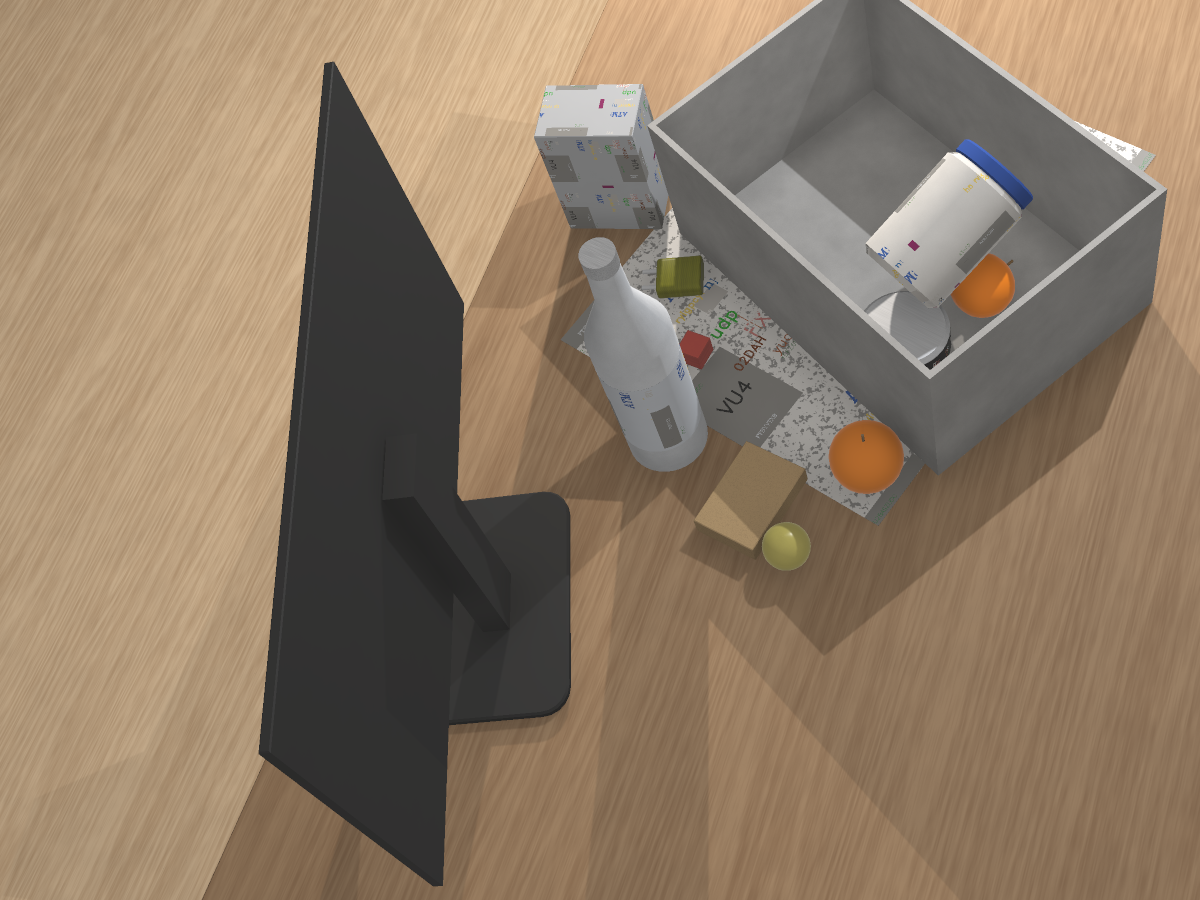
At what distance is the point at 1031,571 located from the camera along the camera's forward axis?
1.367 meters

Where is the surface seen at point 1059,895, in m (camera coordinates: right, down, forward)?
(0.356, 0.345, 1.237)

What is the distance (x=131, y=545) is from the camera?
2556mm

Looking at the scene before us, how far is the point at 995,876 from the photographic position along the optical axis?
4.117 ft

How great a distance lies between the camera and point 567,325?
159.7cm

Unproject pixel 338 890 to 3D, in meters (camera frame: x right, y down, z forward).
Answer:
(-0.225, 0.378, 1.370)

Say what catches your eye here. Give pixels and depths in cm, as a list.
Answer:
- monitor [395, 526]: 124.2 cm
- plug [678, 277]: 157.0 cm

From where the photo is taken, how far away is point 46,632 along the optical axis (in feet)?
8.246

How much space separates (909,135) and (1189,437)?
1.398ft

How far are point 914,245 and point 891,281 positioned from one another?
0.136 metres

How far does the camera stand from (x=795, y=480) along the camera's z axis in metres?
1.433

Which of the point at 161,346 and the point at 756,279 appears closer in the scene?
the point at 756,279

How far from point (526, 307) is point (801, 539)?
406mm

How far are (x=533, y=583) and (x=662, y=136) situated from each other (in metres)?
0.426

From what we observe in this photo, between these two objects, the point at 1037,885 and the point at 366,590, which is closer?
the point at 366,590

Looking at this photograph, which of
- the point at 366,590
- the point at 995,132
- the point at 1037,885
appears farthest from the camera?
the point at 995,132

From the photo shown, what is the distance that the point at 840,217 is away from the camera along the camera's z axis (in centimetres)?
158.0

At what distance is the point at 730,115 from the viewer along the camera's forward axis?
5.018 ft
